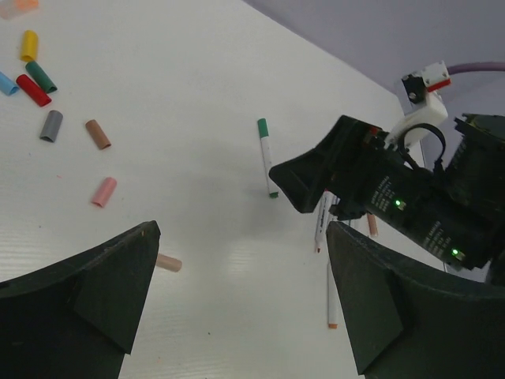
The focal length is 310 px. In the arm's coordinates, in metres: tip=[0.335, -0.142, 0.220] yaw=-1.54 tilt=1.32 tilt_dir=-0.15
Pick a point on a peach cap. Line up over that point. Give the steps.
Peach cap: at (167, 263)
Where the gripper would land: (129, 273)
Error right in the picture ~ 0.038 m
Error up in the picture ~ 0.013 m
Picture right, in the arm's axes = (cos(yaw), sin(yaw)) = (cos(-1.54), sin(-1.54)) = (0.031, -1.000)
Picture up, in the arm's axes = (-sin(yaw), cos(yaw)) = (1.000, 0.031)
Move = error right * picture right + error up * picture up = 0.038 * (0.031, -1.000) + 0.013 * (1.000, 0.031) = (0.014, -0.038) m
Goal = tip + move = (0.335, -0.142) + (0.014, -0.038) = (0.349, -0.180) m
Length of the move = sqrt(0.014**2 + (-0.038)**2) = 0.040 m
Lined up before moving (within 0.02 m)? 0.040 >= 0.02, so no
